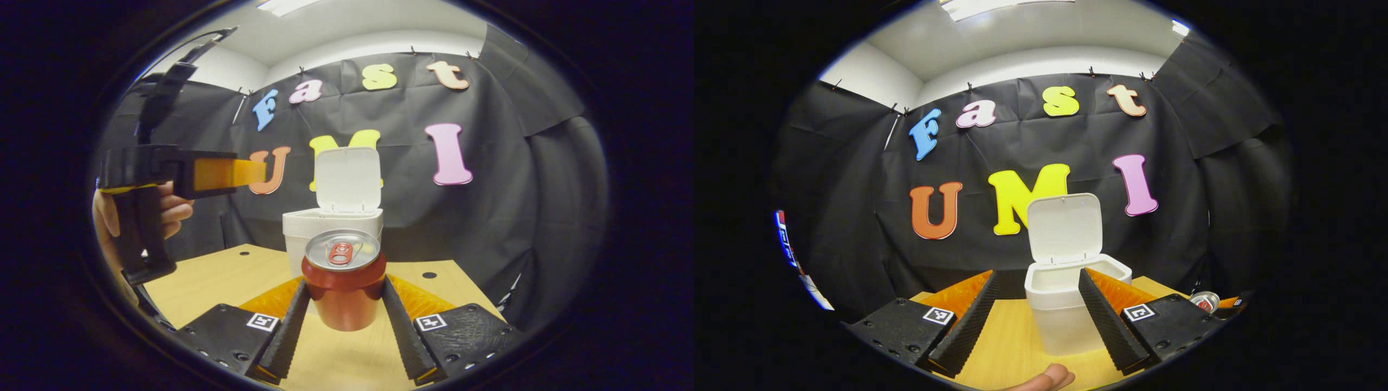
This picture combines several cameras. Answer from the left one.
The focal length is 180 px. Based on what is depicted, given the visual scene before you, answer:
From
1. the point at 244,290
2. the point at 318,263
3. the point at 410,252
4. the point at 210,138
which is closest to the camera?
the point at 318,263

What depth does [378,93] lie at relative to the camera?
28.55 inches

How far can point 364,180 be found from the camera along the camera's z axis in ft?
1.536

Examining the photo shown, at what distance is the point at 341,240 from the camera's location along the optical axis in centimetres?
12.9

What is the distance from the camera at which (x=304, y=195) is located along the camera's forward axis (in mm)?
831

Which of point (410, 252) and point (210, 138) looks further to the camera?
point (210, 138)

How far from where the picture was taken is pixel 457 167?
22.13 inches

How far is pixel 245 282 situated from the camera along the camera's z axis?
0.479 m

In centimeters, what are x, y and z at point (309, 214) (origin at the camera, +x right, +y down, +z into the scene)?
(-10.3, 3.4, 44.0)

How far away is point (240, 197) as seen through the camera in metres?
0.948

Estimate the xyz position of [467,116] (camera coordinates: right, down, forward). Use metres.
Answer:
(0.521, -0.424, 0.535)

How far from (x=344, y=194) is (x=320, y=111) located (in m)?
0.641

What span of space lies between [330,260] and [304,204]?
0.749 m

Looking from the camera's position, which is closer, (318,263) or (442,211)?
(318,263)

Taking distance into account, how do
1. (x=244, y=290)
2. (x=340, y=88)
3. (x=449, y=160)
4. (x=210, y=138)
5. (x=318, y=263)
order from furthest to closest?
(x=210, y=138), (x=340, y=88), (x=449, y=160), (x=244, y=290), (x=318, y=263)

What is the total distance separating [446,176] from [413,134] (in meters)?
0.251

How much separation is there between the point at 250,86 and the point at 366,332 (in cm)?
202.0

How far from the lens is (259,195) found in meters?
0.906

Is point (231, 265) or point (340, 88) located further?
point (340, 88)

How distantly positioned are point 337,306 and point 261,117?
129.2cm

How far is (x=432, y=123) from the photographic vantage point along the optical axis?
2.029ft

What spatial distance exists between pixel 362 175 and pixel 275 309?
42.7cm

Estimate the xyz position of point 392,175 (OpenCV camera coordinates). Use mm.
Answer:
(186, -125, 696)
